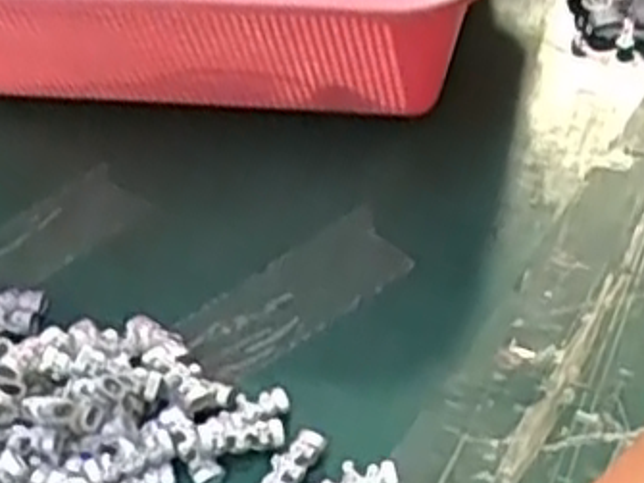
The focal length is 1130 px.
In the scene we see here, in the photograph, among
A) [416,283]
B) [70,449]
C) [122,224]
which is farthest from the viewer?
[122,224]

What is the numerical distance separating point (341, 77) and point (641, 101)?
136 millimetres

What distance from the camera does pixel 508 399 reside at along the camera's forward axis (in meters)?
0.393

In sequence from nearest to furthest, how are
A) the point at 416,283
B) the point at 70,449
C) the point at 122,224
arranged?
the point at 70,449 < the point at 416,283 < the point at 122,224

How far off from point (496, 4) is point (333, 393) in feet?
0.825

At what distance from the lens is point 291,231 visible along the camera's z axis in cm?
46.8

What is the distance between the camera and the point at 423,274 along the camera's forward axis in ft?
1.461

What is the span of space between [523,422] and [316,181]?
0.156 m

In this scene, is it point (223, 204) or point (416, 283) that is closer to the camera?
point (416, 283)

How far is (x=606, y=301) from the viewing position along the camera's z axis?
421mm

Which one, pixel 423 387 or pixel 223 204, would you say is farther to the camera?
pixel 223 204

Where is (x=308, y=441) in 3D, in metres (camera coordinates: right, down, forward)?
(-0.004, 0.068, 0.384)

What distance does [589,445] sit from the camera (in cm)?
37.4

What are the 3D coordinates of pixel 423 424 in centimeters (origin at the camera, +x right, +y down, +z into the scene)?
(3.6, 6.4, 39.0)

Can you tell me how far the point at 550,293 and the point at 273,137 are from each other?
6.22 inches

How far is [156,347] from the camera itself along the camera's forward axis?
420mm

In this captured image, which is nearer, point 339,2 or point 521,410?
point 521,410

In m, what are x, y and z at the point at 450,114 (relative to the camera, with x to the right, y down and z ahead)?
(0.059, -0.057, 0.512)

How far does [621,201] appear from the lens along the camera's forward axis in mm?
456

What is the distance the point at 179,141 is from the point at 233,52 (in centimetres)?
6.0

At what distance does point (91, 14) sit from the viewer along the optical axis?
0.495m

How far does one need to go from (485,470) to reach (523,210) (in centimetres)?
13.1

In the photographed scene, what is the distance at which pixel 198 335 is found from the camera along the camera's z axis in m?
0.435
